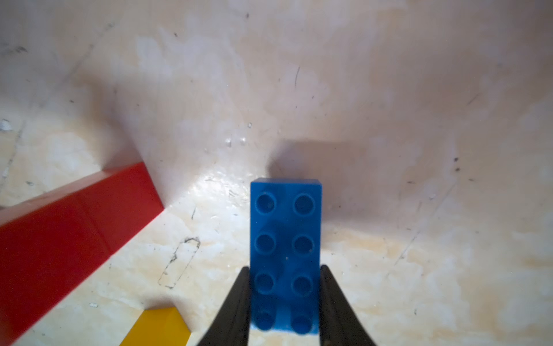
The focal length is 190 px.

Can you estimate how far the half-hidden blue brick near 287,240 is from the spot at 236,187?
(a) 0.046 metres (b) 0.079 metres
a
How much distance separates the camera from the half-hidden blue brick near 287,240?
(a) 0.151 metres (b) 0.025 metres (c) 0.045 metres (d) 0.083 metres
d
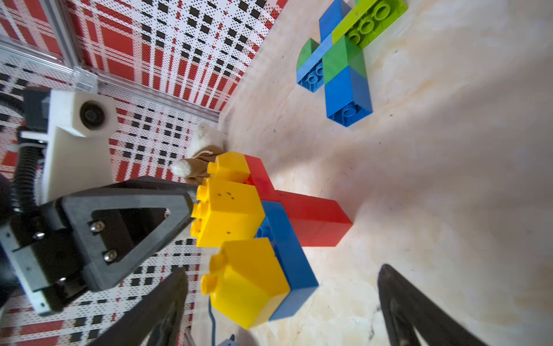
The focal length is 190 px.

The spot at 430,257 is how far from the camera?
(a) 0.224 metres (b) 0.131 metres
b
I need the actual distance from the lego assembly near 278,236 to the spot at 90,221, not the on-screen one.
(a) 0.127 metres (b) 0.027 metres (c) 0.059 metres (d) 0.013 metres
a
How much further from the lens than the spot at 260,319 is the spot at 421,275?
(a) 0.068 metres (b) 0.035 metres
b
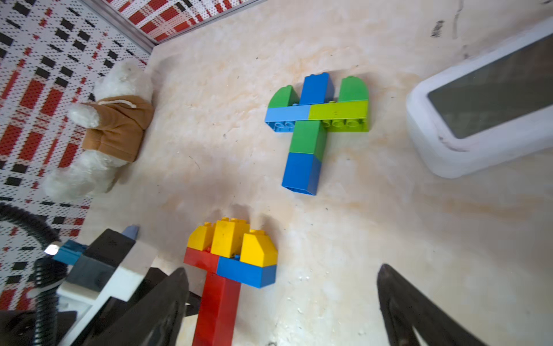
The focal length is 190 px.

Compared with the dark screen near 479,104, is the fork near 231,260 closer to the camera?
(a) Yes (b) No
b
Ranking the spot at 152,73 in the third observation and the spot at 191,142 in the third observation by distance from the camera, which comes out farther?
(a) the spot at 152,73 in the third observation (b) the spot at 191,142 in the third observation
a
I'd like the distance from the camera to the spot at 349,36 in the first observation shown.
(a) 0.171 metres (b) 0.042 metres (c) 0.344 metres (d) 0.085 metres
d
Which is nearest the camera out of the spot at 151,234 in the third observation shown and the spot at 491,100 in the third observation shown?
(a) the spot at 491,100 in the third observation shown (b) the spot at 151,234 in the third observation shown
a
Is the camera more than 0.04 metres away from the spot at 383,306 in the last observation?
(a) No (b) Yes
b
